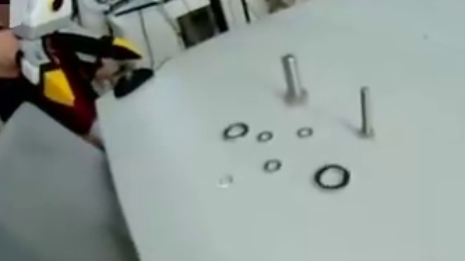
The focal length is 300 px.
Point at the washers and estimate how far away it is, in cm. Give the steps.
Location: (331, 176)
Edge pixels: (313, 177), (349, 177)
Size in the image = 349 - 313 = 36 px
Physical size ≈ 3.5 cm
Depth = focal length · physical size / size in the image = 300 · 3.5 / 36 = 29.2 cm
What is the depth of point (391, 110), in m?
0.338
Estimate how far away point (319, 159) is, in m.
0.304
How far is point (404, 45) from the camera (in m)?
0.480
